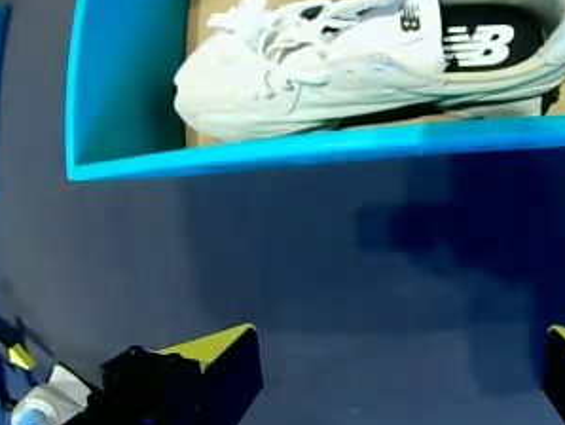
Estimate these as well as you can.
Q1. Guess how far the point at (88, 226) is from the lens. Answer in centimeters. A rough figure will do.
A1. 43 centimeters

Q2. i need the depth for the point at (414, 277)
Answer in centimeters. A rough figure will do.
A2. 30 centimeters

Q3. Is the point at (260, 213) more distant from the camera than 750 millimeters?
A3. no

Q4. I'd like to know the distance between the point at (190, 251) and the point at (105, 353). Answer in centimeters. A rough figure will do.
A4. 21 centimeters

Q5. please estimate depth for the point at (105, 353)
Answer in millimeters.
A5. 448 millimeters

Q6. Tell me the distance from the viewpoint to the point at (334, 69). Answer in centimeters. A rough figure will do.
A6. 20 centimeters

